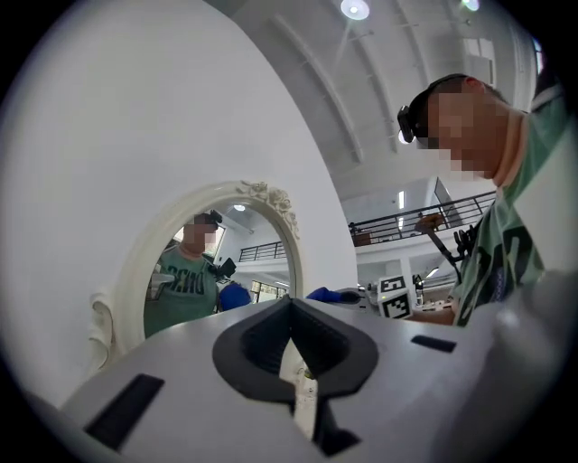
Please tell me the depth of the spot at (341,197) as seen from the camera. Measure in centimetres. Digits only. 513.8
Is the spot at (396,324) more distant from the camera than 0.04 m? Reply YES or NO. YES.
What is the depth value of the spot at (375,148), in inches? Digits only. 152.4
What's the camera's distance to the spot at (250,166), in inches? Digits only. 17.8
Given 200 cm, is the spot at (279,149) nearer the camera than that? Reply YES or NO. YES.
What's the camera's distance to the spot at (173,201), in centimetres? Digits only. 23.8
